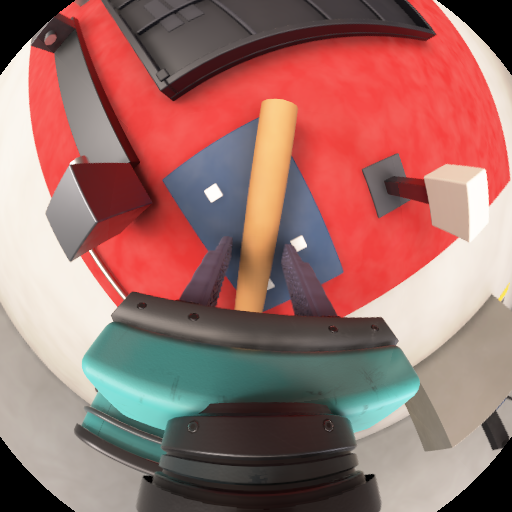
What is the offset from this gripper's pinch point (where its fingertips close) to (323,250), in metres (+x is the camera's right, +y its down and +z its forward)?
(0.082, -0.001, 0.015)

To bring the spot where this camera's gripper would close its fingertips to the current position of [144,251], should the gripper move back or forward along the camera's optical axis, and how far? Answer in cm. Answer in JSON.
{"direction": "forward", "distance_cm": 2.5}

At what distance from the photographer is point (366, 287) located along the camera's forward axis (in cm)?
25.6

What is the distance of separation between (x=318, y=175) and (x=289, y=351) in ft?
0.636

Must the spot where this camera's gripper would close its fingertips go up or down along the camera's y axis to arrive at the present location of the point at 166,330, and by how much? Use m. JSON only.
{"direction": "down", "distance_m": 0.033}

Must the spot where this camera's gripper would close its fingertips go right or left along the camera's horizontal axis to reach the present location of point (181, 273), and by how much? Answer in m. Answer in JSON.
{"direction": "left", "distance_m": 0.104}

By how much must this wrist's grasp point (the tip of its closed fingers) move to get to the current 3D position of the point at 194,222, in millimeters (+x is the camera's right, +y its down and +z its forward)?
(-73, -33, 2)

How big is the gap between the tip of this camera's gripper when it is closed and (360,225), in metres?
0.139

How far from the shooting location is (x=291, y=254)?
6.99 inches

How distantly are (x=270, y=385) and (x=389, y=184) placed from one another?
244 millimetres

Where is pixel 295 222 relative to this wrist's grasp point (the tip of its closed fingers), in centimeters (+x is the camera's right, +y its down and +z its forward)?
(4.3, -3.2, 0.2)

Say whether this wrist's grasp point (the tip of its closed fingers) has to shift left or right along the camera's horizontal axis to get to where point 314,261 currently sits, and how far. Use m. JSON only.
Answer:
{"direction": "right", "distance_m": 0.072}

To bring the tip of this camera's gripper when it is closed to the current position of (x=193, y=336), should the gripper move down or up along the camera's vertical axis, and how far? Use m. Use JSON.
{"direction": "down", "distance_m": 0.035}

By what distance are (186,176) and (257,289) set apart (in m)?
0.149

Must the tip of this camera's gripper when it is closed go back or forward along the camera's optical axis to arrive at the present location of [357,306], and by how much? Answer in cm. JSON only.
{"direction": "forward", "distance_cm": 6.2}

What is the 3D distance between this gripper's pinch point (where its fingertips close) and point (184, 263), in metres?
0.104

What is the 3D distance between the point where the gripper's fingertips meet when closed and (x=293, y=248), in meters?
0.040

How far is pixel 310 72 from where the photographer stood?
14.2 centimetres

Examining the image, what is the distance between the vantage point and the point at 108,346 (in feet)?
0.146

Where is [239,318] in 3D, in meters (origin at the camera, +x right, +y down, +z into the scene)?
(-0.007, 0.025, 0.073)
